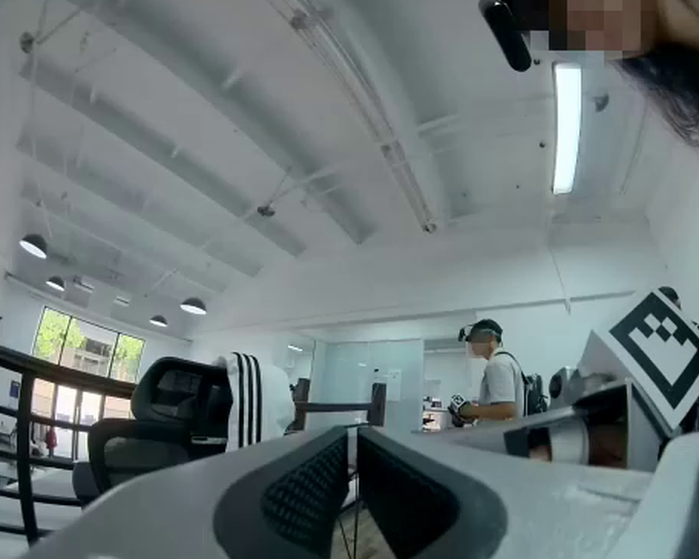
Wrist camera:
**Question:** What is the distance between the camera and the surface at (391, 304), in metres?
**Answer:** About 3.12 m from the camera.

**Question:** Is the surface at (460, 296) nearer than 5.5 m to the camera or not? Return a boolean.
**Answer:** true

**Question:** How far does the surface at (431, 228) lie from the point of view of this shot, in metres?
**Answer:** Estimated at 3.20 m.

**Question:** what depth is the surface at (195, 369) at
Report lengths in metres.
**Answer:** Roughly 0.43 m.

